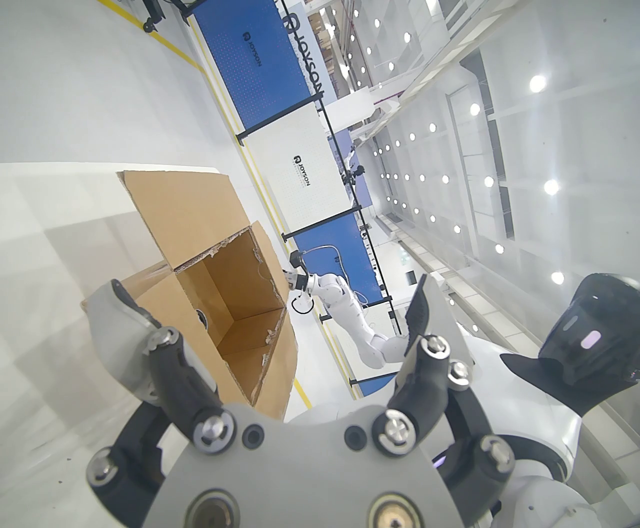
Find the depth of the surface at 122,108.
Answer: About 52.0 inches.
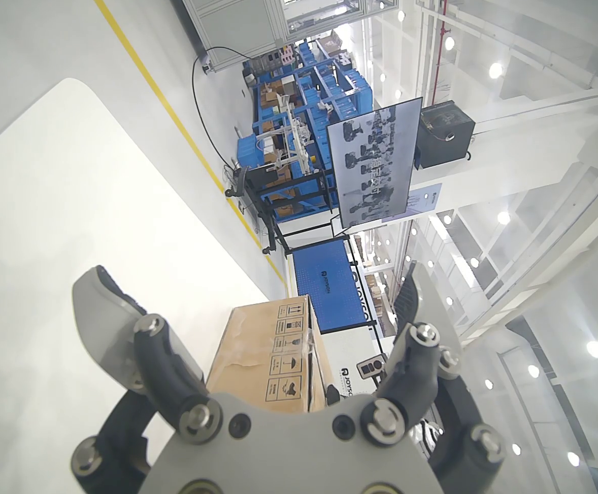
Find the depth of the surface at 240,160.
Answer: About 114.8 inches.
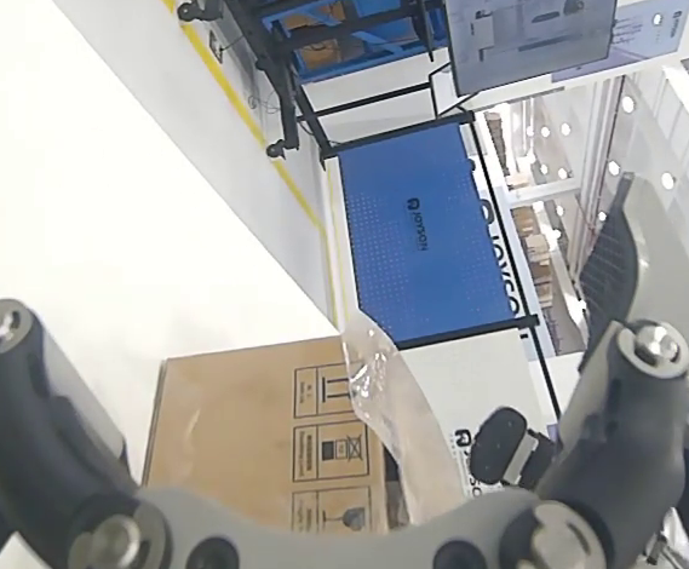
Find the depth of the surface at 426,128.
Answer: About 162.2 inches.
